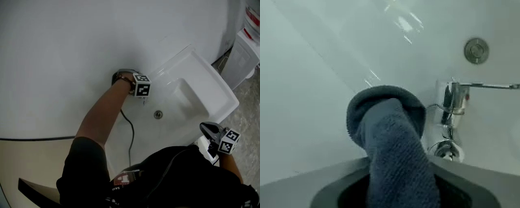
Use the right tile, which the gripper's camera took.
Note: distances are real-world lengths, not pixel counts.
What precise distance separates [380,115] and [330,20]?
0.792 ft

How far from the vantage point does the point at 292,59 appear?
0.200m

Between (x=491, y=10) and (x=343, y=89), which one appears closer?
(x=343, y=89)

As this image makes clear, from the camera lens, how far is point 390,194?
0.234 ft

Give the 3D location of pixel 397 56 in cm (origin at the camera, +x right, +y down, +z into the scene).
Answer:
(1.3, -8.3, 24.8)

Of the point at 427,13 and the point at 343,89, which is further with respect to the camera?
the point at 427,13

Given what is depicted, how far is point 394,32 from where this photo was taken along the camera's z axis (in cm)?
25.5

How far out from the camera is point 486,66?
31.4cm

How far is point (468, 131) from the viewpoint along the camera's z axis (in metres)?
0.262

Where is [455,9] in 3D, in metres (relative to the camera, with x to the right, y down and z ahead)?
(0.158, -0.230, 0.292)

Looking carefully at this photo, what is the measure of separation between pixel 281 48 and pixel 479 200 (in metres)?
0.285

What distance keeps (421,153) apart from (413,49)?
0.226 meters

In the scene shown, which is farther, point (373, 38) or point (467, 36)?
point (467, 36)

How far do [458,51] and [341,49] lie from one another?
0.262m

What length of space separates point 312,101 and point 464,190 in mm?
201

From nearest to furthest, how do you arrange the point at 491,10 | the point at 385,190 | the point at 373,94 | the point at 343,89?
the point at 385,190 → the point at 373,94 → the point at 343,89 → the point at 491,10

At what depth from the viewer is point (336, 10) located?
0.234 meters

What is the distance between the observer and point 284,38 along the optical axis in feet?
0.663

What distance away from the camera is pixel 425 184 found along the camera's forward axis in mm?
72

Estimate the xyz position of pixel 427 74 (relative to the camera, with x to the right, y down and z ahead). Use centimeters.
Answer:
(6.9, -5.4, 25.9)

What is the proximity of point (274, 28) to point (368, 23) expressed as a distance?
0.164m

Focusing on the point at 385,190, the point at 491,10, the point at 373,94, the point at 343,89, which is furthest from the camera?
the point at 491,10

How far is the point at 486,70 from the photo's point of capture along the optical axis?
315 mm
